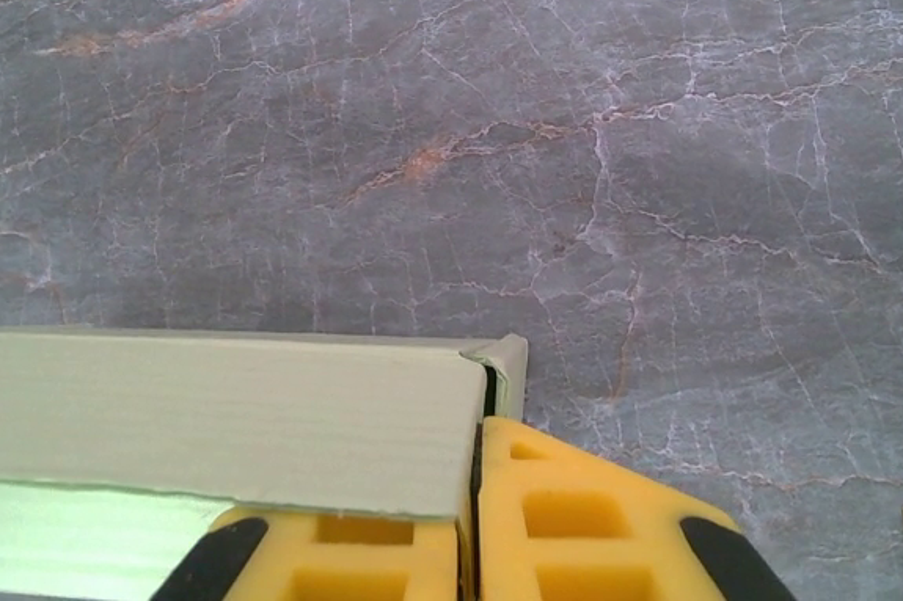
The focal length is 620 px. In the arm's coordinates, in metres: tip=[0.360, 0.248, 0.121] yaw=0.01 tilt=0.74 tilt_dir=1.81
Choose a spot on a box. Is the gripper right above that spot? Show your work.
Box: at (214, 419)
Going straight down, the gripper lands at: (542, 416)
Offset right in the image ≈ -0.030 m
Offset up in the image ≈ 0.005 m
Image right, in the arm's axes = (cos(yaw), sin(yaw)) = (cos(0.01), sin(0.01)) = (1.000, 0.010)
Image up, in the arm's axes = (-sin(yaw), cos(yaw)) = (-0.010, 1.000)
Move = offset right * image right + offset up * image up = -0.030 * (1.000, 0.010) + 0.005 * (-0.010, 1.000) = (-0.030, 0.005) m
New position = tip + move = (0.360, 0.248) + (-0.030, 0.005) = (0.330, 0.253) m
Length of the move = sqrt((-0.030)^2 + 0.005^2) = 0.030 m
Lined up (within 0.02 m)? 0.030 >= 0.02, so no
